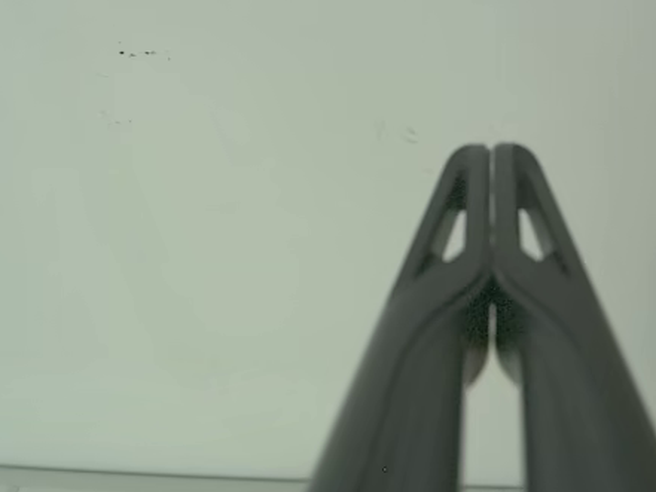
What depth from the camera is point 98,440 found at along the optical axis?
1.146m

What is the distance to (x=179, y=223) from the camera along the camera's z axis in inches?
32.56

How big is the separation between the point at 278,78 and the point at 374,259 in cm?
23.9

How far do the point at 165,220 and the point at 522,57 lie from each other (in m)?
0.420

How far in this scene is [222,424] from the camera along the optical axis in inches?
40.96

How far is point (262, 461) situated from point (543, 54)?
0.676 m

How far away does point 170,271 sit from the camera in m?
0.880

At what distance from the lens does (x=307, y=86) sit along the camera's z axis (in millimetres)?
683

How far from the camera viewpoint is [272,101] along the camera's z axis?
701 millimetres

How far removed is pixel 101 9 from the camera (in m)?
0.667

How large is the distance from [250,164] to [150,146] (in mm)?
98

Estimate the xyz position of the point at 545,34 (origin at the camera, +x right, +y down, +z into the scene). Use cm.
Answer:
(18.6, -18.4, 59.9)

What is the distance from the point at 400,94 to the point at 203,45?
0.183 meters

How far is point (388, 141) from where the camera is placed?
0.711 m

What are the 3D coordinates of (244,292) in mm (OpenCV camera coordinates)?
(-91, 49, 884)

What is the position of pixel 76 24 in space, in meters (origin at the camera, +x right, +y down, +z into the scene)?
(-0.223, -0.199, 0.682)

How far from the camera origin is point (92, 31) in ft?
2.247
